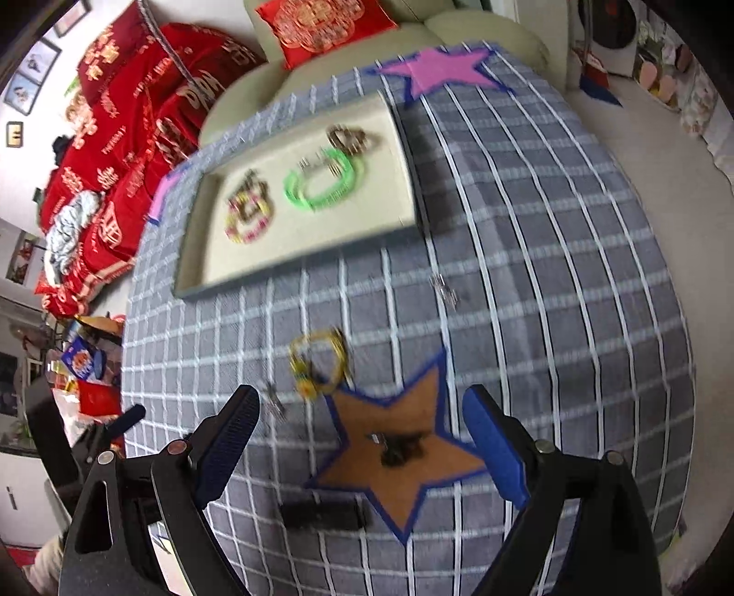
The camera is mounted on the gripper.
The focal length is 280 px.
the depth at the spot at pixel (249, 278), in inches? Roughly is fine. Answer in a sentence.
The spot at pixel (249, 278) lies at roughly 10 inches from the camera.
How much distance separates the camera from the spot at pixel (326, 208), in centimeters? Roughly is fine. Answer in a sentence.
The depth of the spot at pixel (326, 208) is 27 centimeters.
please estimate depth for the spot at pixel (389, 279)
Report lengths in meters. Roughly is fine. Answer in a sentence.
The depth of the spot at pixel (389, 279) is 0.23 meters.
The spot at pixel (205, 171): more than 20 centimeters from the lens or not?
Yes
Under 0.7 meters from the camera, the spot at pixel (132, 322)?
Yes
